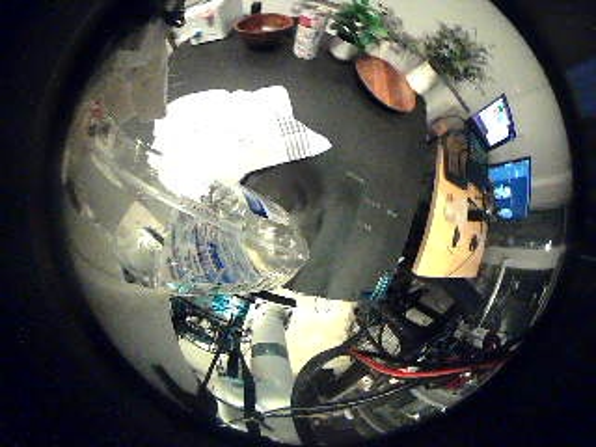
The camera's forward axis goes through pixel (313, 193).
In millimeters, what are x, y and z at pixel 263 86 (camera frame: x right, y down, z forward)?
(-143, -276, 309)

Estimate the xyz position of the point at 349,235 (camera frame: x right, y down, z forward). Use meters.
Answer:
(0.082, 0.117, 0.334)

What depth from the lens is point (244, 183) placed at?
28.4 centimetres

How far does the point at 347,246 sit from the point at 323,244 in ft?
0.212

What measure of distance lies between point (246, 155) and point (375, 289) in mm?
501

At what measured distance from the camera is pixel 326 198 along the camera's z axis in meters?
0.327

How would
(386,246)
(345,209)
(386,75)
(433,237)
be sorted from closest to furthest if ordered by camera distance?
(345,209) < (386,246) < (386,75) < (433,237)

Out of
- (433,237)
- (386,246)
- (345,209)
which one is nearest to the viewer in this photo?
(345,209)

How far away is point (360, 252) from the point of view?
0.339 m

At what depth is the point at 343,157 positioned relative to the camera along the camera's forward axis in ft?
1.138

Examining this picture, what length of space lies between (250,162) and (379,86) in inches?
17.84

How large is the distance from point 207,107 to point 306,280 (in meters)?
0.448

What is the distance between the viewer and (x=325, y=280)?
0.310 metres

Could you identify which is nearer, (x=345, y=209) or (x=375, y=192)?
(x=345, y=209)

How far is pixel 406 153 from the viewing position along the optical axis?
408 millimetres

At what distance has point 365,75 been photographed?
0.363 meters

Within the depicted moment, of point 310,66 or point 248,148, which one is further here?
point 310,66

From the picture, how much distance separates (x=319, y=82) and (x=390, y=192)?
384 mm

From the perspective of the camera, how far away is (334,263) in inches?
12.56

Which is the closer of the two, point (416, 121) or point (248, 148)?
point (248, 148)

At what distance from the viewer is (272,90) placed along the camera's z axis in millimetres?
284

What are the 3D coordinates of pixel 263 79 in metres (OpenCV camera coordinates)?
(-0.148, -0.306, 0.311)

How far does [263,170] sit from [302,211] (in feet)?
0.415
